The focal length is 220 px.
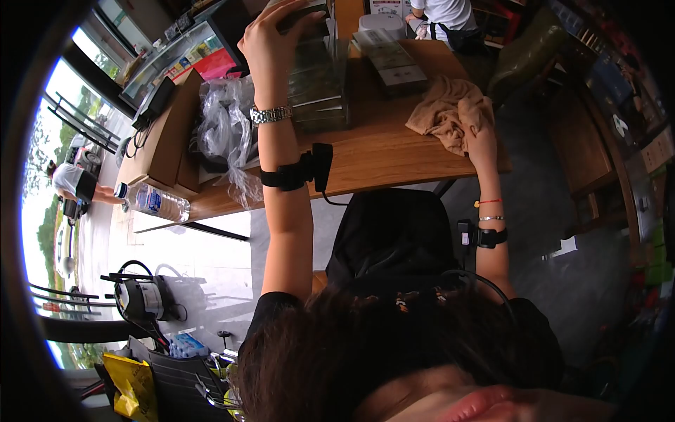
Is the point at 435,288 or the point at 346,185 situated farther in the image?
the point at 346,185

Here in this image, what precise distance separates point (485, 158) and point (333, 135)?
318 mm

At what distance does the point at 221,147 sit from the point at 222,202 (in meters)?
0.134

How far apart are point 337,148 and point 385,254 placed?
0.872ft

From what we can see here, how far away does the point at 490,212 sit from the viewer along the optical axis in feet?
1.135

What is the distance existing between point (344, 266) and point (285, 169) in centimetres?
36.7

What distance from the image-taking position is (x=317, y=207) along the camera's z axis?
1.237 m

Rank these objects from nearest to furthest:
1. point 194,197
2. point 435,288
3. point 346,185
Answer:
point 435,288, point 346,185, point 194,197

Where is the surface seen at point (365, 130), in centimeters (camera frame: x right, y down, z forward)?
(2.9, -18.0, 44.2)

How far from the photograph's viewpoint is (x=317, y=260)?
3.738ft

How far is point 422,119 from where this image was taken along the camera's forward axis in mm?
413

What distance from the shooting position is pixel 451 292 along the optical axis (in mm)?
248

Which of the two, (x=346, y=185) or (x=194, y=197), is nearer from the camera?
(x=346, y=185)

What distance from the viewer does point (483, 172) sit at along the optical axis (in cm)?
34.5

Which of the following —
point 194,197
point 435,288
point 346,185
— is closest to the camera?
point 435,288

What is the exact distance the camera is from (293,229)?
290mm

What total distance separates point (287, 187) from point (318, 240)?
90.4 cm

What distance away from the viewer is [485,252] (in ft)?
1.153

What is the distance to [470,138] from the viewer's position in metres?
0.367

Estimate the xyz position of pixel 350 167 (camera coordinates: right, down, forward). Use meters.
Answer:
(-0.003, -0.093, 0.424)

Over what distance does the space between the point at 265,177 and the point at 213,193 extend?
0.911 feet

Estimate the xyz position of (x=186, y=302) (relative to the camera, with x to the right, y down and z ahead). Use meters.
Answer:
(-1.260, 0.671, 1.183)
